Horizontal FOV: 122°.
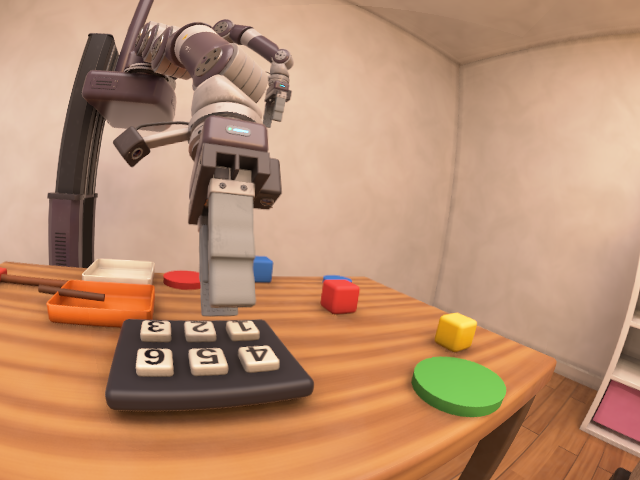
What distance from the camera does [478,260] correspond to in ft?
8.110

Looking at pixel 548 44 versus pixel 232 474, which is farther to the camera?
pixel 548 44

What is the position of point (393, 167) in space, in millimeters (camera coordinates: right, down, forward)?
(610, -601, 2390)

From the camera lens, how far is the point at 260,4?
1.647m

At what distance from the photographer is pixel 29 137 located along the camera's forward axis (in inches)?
44.59

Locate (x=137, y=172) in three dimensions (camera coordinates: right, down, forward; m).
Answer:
(-1.088, -0.403, 1.531)

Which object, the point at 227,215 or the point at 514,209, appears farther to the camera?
the point at 514,209

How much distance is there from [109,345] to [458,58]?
3.427 meters

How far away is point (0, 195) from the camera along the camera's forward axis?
108.2 centimetres

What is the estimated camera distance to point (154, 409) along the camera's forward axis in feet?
0.621

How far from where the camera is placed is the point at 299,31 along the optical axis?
1820mm

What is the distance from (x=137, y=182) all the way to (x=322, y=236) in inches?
51.95

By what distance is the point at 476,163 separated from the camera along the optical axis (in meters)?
2.518

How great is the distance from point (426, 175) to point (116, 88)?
8.259 feet

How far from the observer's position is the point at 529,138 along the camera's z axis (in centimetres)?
200.5

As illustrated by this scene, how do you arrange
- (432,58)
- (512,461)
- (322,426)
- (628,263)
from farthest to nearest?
(432,58) > (628,263) > (512,461) > (322,426)

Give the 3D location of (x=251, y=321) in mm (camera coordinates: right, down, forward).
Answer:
(-83, 98, 346)

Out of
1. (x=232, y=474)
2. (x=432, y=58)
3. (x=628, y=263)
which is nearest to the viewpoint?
(x=232, y=474)

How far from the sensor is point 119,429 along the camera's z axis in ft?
0.555

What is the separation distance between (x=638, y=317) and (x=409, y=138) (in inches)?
86.57

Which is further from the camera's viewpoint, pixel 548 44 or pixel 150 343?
pixel 548 44

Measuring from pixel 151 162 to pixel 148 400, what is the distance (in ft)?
5.685

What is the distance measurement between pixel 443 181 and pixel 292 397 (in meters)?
2.837
